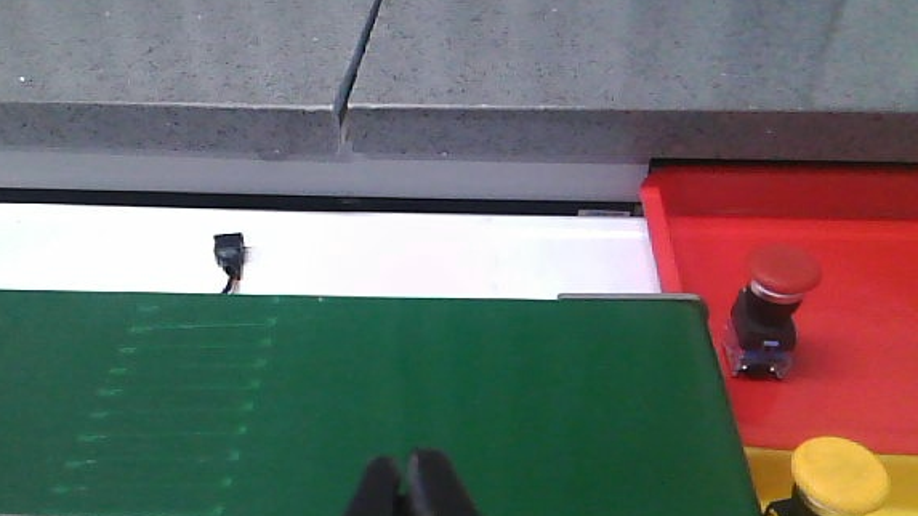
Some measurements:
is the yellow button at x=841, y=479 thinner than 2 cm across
Nope.
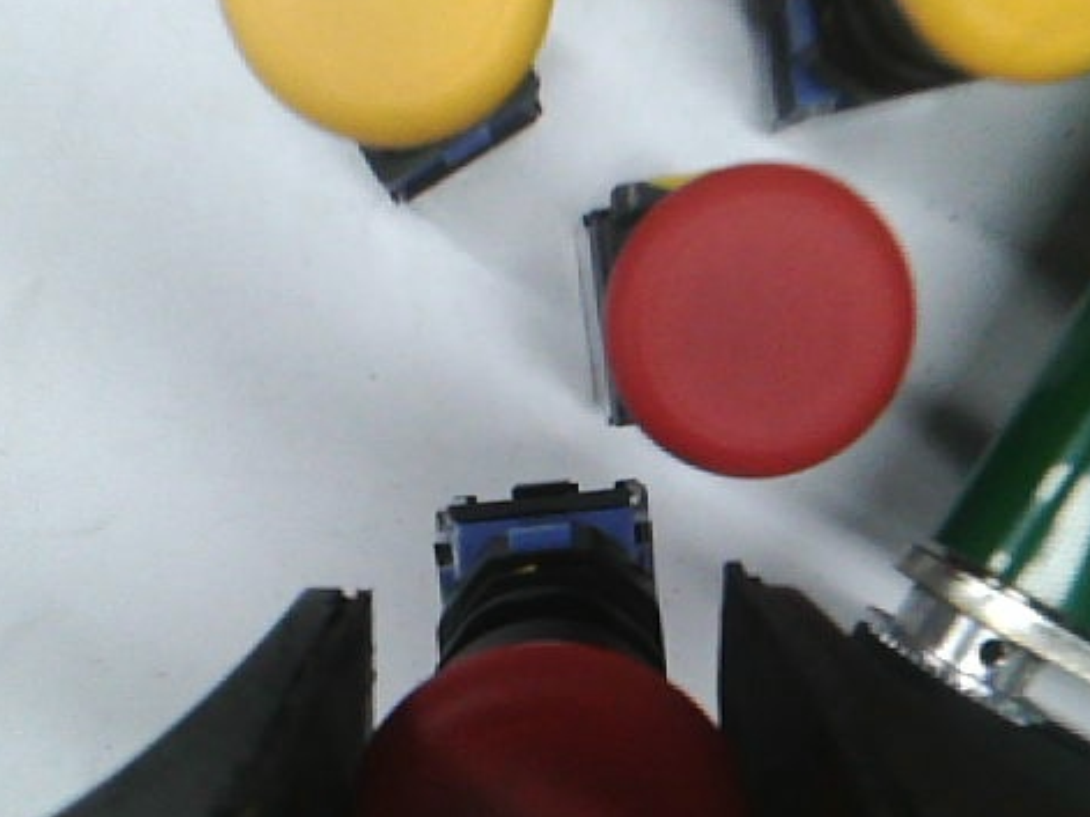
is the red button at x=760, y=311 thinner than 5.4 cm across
Yep.
